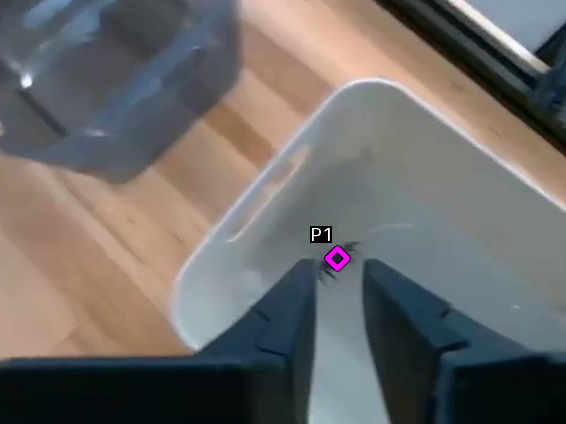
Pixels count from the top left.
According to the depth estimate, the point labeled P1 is 236 millimetres from the camera.
